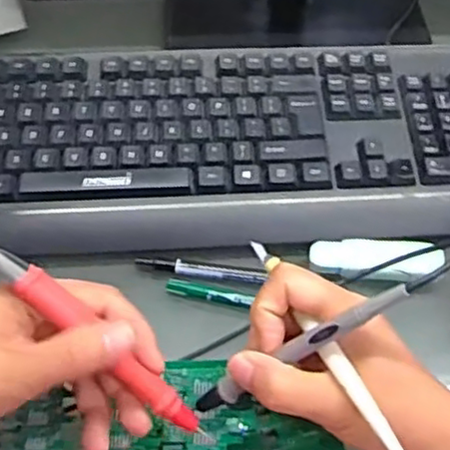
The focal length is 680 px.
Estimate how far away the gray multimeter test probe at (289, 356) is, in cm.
32.5
